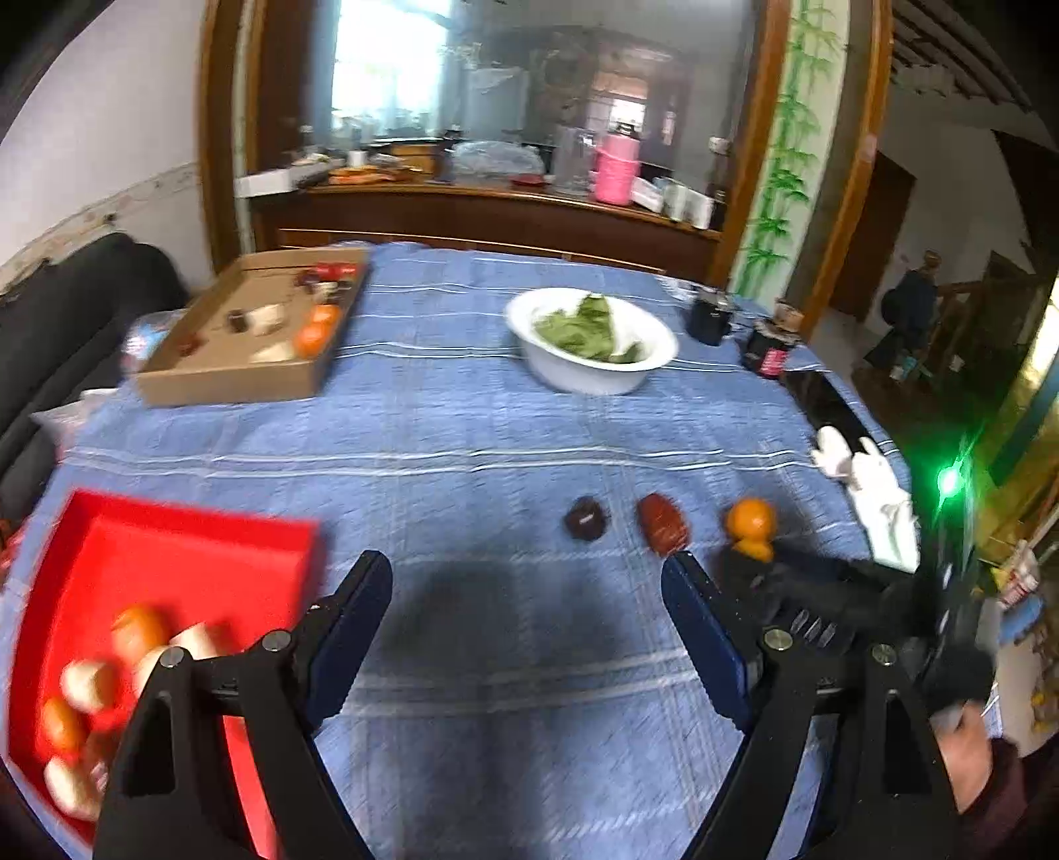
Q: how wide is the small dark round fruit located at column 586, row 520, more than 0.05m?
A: no
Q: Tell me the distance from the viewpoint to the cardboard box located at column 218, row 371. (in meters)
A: approximately 0.265m
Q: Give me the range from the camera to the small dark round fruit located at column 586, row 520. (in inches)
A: approximately 9.3in
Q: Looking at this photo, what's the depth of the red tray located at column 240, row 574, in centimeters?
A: approximately 18.8cm
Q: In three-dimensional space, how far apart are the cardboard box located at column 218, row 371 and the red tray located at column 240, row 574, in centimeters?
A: approximately 18.1cm
